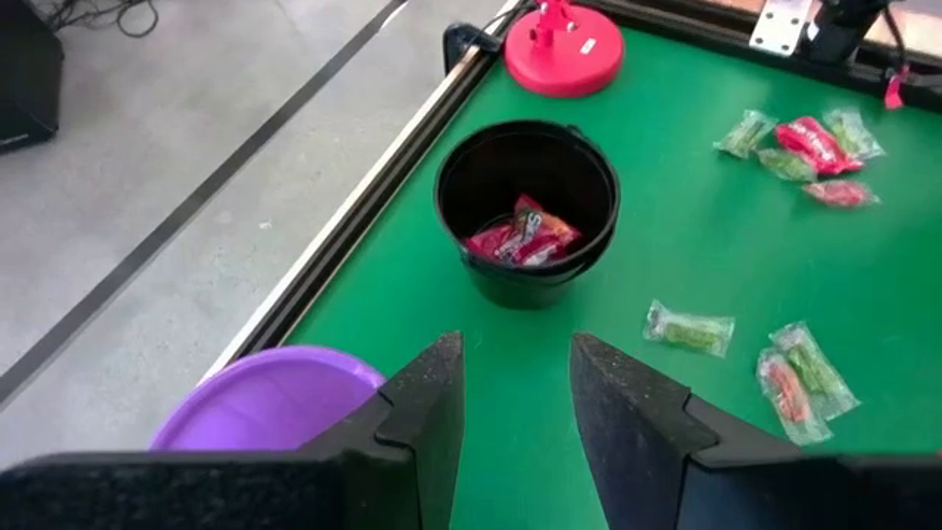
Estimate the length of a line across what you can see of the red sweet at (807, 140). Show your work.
Physical span ≈ 7.3 cm
Opposite edges: (789, 123), (841, 171)
Apparent span = √((841 - 789)² + (171 - 123)²) = 71 px
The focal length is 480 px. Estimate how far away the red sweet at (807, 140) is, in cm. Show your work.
Depth = focal length · physical span / apparent span = 480 · 7.3 / 71 = 49.4 cm
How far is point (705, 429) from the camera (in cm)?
6.4
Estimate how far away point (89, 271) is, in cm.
152.9
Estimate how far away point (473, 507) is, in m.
0.373
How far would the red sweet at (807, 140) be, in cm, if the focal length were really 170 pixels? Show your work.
Depth = focal length · physical span / apparent span = 170 · 7.3 / 71 = 17.5 cm
